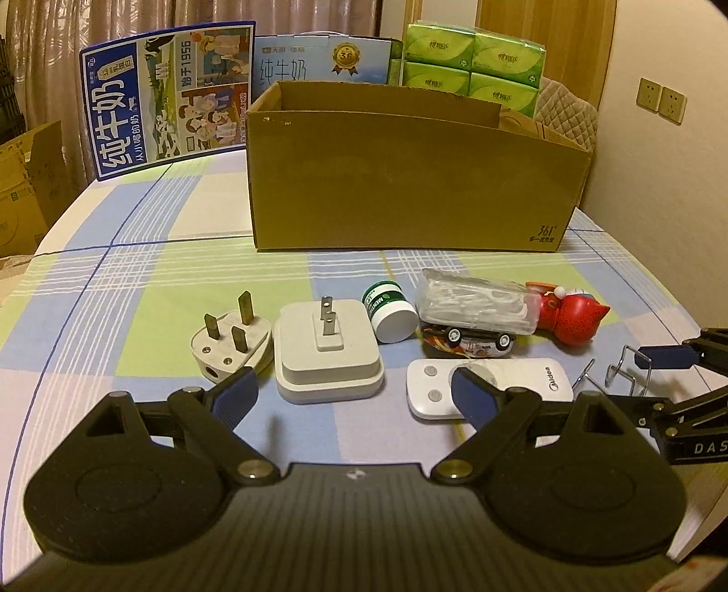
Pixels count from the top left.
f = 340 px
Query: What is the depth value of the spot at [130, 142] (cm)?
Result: 40.7 cm, roughly.
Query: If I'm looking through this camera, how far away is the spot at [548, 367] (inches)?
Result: Looks like 7.8 in.
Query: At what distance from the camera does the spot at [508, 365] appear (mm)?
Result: Close to 199 mm.
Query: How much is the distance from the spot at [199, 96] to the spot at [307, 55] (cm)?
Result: Looks like 18.8 cm.
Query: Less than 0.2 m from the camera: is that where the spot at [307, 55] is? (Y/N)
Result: N.
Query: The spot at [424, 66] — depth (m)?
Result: It's roughly 0.532 m from the lens.
